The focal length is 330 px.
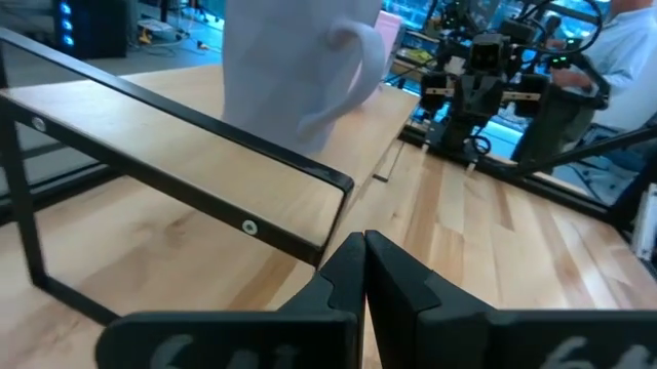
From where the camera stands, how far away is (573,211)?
0.72 meters

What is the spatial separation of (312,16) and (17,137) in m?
0.18

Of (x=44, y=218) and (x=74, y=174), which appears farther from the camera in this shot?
(x=74, y=174)

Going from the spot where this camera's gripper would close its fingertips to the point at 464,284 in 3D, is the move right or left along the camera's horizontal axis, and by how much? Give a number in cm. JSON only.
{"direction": "right", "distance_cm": 14.9}

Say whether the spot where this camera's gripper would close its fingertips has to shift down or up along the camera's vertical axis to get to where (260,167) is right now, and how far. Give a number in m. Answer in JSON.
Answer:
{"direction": "up", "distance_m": 0.031}

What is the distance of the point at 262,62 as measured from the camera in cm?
17.6

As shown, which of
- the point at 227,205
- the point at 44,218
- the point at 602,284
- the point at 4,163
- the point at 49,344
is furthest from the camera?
the point at 602,284

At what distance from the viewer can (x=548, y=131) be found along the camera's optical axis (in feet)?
6.94

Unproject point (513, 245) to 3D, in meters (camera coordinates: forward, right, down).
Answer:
(0.511, 0.282, 0.089)

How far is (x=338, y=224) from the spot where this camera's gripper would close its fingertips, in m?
0.03

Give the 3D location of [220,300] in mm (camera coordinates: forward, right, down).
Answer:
(284, -96, 97)

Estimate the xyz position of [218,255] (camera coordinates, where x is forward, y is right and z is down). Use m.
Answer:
(0.325, -0.111, 0.066)

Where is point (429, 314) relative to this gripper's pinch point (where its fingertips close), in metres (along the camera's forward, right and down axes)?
(-0.053, 0.007, 0.002)

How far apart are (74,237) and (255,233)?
0.24 m

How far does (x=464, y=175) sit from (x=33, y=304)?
69.1 cm

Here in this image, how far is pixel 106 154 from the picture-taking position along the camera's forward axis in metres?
0.17

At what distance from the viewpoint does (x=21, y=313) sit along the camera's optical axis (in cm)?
22.7

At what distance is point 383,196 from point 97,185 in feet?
1.23

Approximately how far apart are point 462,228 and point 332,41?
16.56 inches

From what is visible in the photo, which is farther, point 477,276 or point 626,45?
point 626,45

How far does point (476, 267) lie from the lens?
0.44m

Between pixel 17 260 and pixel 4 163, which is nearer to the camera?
pixel 4 163

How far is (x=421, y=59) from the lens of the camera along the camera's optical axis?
91.90 inches

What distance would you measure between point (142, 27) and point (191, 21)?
3.803 ft

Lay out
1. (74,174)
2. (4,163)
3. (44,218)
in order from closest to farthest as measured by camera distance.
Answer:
(4,163), (44,218), (74,174)

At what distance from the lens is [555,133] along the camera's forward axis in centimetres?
210.7

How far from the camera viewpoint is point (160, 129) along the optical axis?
0.19 metres
